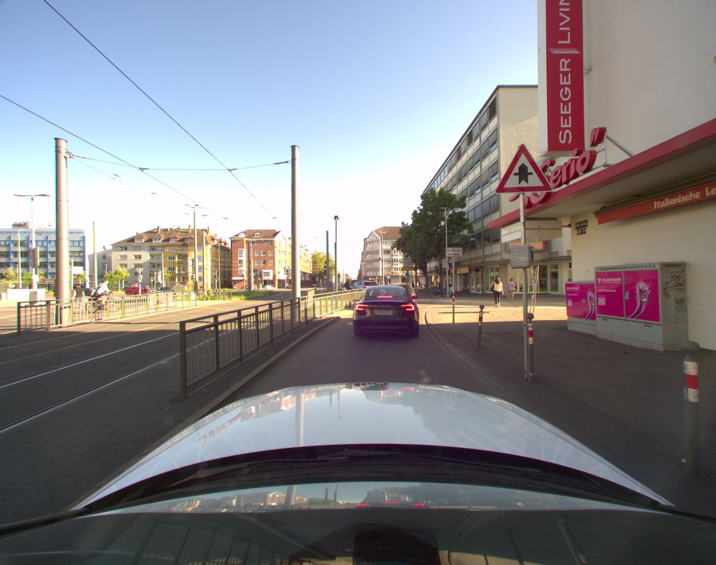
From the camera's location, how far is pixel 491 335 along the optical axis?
7169mm

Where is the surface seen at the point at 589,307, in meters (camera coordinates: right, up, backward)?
(5.88, -0.68, -6.94)

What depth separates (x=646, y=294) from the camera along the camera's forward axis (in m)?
5.44

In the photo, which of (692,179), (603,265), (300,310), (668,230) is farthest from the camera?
(300,310)

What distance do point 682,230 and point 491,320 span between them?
218 inches

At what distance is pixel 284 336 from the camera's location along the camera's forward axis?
7.00 meters

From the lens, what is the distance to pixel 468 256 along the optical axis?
33.0 m

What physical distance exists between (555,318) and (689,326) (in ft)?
16.1

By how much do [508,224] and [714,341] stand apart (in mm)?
5340

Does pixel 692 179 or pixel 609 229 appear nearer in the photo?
pixel 692 179

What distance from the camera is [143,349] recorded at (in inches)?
233

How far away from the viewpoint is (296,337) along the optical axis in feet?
22.6

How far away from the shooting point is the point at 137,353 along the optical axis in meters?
5.59

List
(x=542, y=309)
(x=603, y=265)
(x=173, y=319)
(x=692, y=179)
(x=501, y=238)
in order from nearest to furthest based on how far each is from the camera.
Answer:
(x=692, y=179), (x=603, y=265), (x=501, y=238), (x=173, y=319), (x=542, y=309)

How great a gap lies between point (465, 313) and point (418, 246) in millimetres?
16242

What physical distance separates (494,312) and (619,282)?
632 cm

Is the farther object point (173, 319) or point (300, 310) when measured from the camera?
point (173, 319)

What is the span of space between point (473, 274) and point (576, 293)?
1015 inches

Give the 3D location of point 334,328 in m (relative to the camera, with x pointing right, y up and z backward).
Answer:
(-0.92, -1.54, -8.81)

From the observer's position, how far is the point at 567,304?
7.69 m

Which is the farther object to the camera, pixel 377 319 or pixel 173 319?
pixel 173 319

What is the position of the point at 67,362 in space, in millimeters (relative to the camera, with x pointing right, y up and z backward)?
(-5538, -1504, -5014)

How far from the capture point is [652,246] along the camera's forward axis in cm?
579
